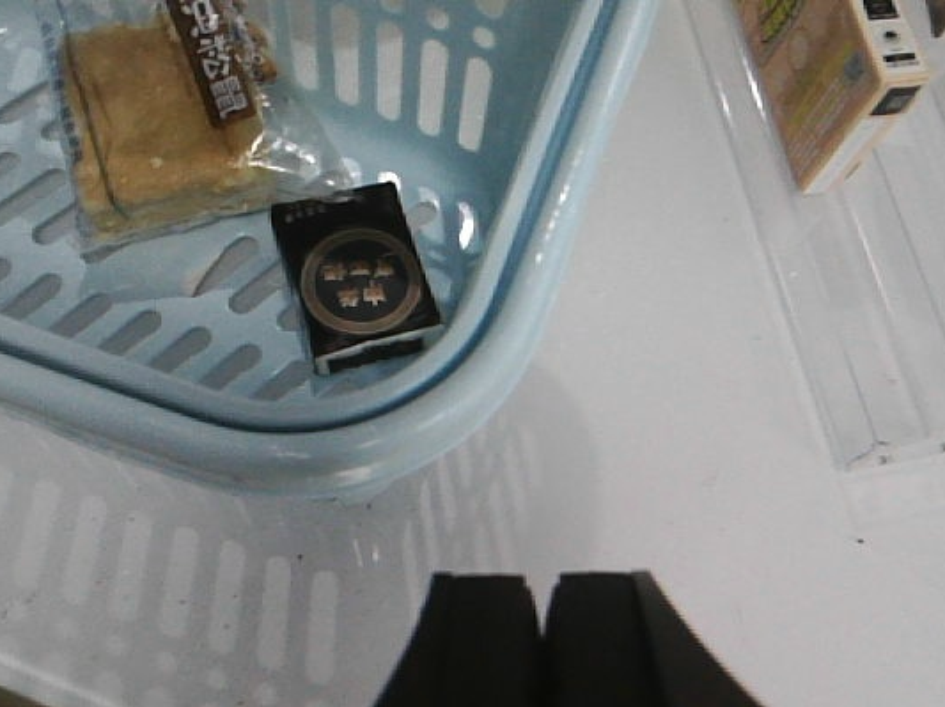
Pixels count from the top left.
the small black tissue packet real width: 0.054 m.
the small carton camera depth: 0.402 m.
